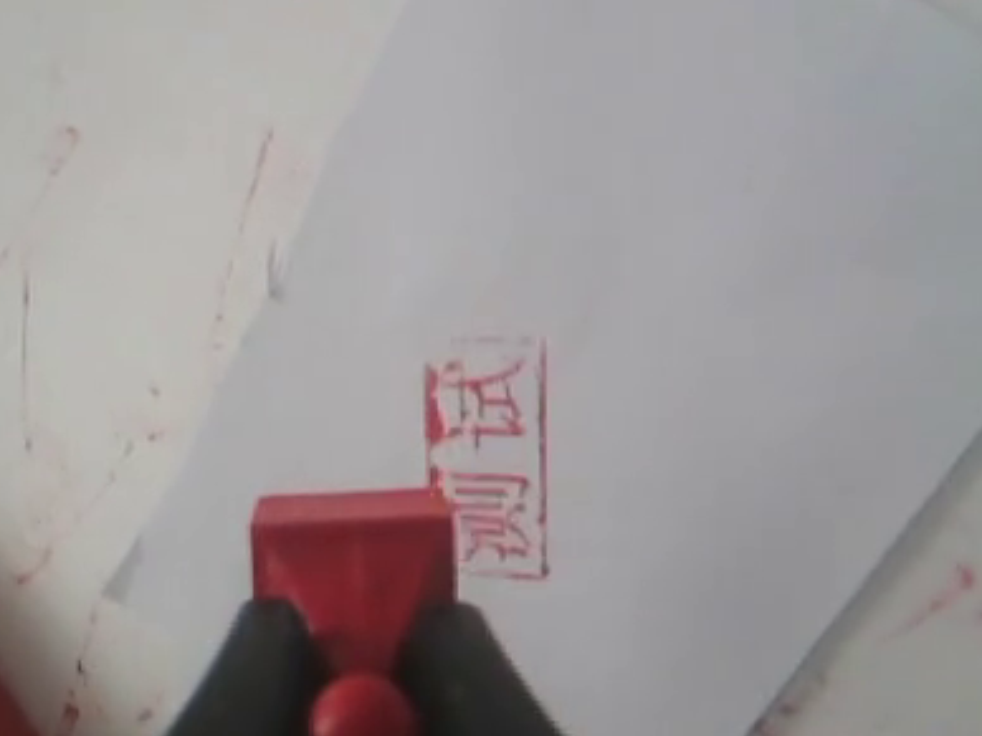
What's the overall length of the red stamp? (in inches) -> approx. 1.5 inches
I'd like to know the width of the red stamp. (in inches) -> approx. 0.7 inches
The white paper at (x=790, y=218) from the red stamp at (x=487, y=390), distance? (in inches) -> approx. 2.0 inches
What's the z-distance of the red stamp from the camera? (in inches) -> approx. 7.8 inches
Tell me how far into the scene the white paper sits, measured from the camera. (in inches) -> approx. 7.1 inches
